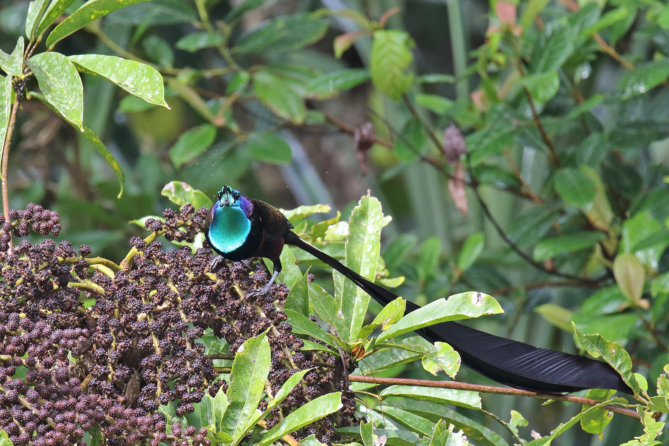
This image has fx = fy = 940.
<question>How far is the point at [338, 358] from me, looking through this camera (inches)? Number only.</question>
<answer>41.0</answer>
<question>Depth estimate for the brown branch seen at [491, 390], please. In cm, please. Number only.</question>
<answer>102.5</answer>
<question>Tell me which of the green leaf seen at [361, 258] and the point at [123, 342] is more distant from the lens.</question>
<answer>green leaf seen at [361, 258]</answer>
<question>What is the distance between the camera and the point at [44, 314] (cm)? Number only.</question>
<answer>98.8</answer>
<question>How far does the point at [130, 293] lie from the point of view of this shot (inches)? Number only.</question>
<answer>39.1</answer>
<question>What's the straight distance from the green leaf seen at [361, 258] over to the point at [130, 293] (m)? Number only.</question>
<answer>0.287</answer>
